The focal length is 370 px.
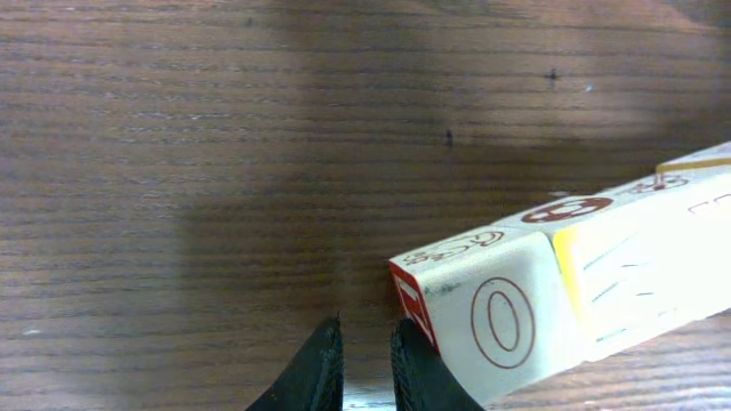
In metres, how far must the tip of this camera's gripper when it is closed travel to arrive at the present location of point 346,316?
0.009

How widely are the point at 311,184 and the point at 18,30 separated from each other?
7.9cm

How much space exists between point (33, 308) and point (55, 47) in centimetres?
6.4

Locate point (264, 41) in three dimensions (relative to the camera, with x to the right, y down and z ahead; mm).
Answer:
(-28, -44, 98)

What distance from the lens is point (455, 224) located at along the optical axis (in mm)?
107

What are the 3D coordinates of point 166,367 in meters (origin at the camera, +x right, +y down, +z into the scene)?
(-0.052, 0.041, 0.094)

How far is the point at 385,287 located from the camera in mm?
103

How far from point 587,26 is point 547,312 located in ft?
0.299

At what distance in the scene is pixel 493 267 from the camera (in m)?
0.076

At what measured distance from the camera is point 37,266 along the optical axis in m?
0.090

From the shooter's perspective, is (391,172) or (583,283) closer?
(583,283)

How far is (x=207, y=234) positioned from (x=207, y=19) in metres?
0.056

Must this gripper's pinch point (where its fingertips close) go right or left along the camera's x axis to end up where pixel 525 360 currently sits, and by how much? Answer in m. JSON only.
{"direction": "right", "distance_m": 0.034}

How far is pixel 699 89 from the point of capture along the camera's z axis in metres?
0.120

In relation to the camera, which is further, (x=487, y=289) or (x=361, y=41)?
(x=361, y=41)

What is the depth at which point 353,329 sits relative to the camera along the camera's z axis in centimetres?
10.2

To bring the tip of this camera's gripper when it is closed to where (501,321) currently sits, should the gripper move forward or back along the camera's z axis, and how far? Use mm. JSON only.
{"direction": "back", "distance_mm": 20}

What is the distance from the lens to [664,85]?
0.118 meters

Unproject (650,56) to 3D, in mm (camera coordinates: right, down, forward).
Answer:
(90, -48, 117)

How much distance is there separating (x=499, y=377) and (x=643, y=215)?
0.150ft

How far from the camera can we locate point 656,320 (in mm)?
79

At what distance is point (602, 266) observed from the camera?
0.252ft

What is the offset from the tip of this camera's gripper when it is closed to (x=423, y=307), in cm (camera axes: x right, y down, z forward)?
(1.2, -1.3, -1.9)

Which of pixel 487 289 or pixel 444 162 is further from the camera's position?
pixel 444 162
